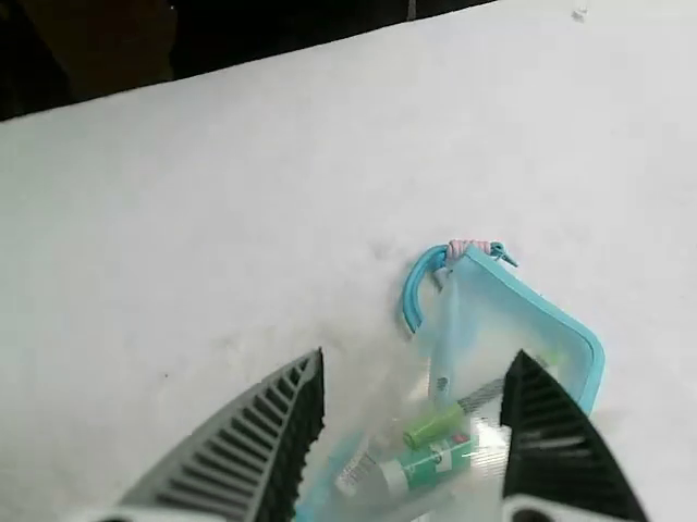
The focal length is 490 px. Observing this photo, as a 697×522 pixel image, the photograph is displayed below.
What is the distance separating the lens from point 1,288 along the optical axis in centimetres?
35.6

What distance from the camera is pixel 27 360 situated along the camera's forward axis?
1.089 ft

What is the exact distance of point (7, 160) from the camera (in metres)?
0.408

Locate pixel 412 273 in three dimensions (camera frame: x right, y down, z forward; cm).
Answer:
(4.5, 0.7, 34.6)

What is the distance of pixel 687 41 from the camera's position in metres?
0.475

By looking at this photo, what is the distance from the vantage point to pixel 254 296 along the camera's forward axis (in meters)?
0.355

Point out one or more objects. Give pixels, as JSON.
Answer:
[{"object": "green pens", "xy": [435, 425]}, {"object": "pouch", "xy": [512, 327]}]

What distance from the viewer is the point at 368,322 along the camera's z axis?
0.347 m

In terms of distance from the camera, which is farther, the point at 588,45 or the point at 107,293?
the point at 588,45

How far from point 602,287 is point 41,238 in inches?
16.53

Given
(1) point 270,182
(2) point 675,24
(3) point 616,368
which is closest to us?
(3) point 616,368

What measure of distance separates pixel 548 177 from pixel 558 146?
3.6 centimetres

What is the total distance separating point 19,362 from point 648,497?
1.354ft

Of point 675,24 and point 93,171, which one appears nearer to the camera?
point 93,171

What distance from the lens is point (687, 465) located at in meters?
0.307

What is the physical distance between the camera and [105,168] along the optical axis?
1.329 ft

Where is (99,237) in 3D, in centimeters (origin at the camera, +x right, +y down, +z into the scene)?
(-18.9, -2.0, 37.6)

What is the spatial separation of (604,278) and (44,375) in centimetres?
39.7
